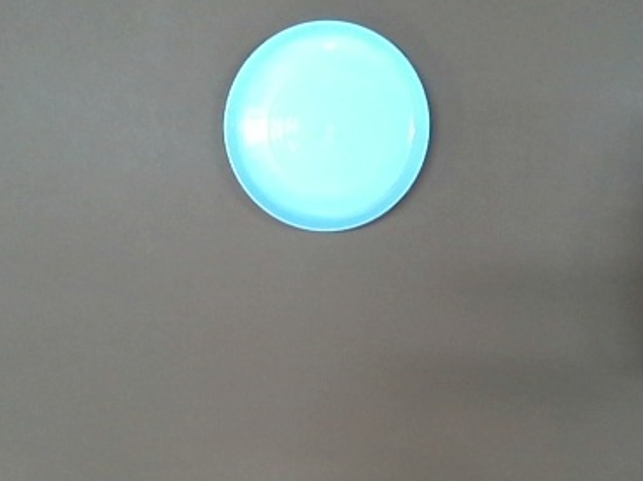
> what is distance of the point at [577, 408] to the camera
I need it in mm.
646 millimeters
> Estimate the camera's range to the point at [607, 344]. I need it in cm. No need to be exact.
64 centimeters
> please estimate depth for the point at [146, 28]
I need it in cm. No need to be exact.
64 centimeters
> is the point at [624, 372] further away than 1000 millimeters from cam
nope
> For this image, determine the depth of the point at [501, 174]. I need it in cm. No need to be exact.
63 centimeters
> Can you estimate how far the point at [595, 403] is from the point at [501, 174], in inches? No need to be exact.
10 inches
